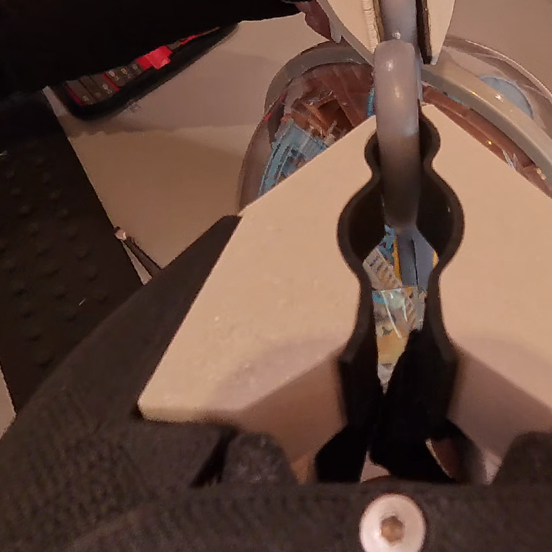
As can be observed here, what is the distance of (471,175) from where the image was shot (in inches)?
3.75

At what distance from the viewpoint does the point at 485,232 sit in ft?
0.276

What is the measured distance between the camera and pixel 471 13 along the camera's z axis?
0.457 metres

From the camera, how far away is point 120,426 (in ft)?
0.238

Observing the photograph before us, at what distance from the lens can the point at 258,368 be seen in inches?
2.92

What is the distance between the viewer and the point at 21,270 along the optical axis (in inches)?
18.70

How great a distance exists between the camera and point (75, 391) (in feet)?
0.252

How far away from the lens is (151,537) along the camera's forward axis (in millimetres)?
59
